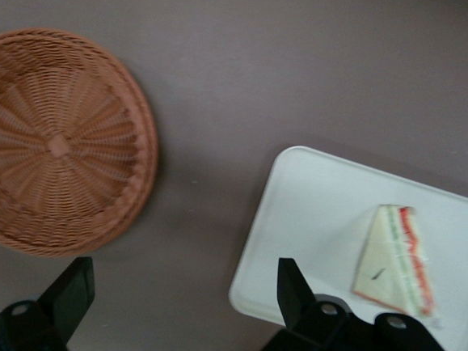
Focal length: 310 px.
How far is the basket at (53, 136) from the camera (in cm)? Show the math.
Physical span ≈ 28.9 cm
Edges: (54, 30), (54, 255)
Span in pixels = 255 - 30 = 225 px
Distance = focal length × physical span / span in pixels = 310 × 28.9 / 225 = 39.8 cm
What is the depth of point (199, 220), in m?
0.463
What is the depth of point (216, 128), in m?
0.443
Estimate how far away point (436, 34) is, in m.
0.416
